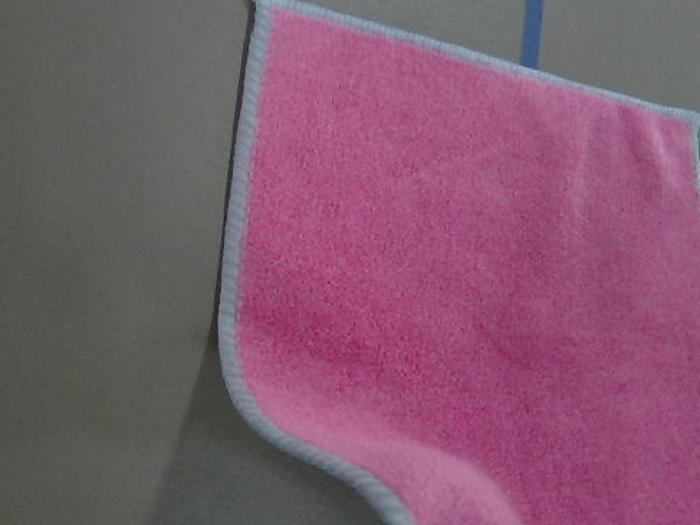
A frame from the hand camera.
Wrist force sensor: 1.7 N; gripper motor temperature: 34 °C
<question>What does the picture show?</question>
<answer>A pink cloth with a pale stitched border is seen against a plain grey-brown surface.</answer>
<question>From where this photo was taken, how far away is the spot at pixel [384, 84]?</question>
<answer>25.6cm.</answer>
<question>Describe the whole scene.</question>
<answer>A soft pink cloth with a light grey stitched edge fills much of the view, and its lower part is curved. Behind it is a plain, dull grey-brown surface with a shadow at the lower left. A short strip of blue shows at the top, above the cloth.</answer>
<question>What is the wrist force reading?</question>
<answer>1.7 N</answer>
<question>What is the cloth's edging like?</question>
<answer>The edging has a ribbed look from close, repeated stitches.</answer>
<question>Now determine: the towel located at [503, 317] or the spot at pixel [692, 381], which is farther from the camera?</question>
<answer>The spot at pixel [692, 381].</answer>
